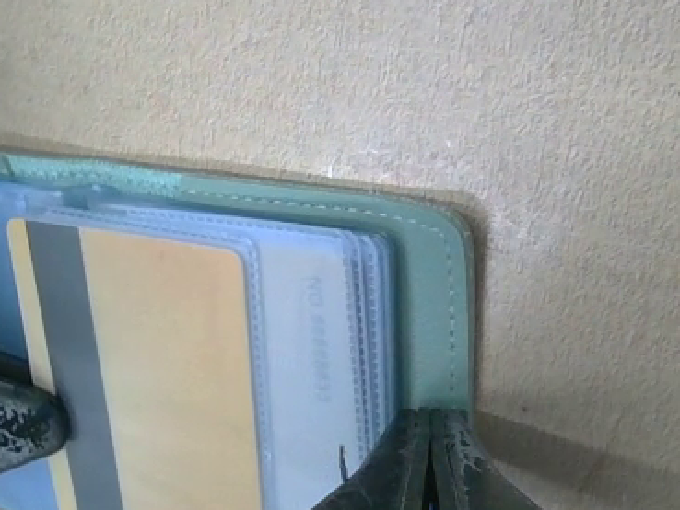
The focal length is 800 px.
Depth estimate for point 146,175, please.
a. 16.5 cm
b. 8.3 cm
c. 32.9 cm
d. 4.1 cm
a.
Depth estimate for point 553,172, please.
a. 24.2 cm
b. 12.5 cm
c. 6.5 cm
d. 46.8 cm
b.
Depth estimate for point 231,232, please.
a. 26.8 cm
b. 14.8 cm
b.
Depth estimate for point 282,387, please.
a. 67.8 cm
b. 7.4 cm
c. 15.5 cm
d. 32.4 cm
c.
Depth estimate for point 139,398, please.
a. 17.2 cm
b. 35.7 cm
a.
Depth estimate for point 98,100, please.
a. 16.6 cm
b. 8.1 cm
a.
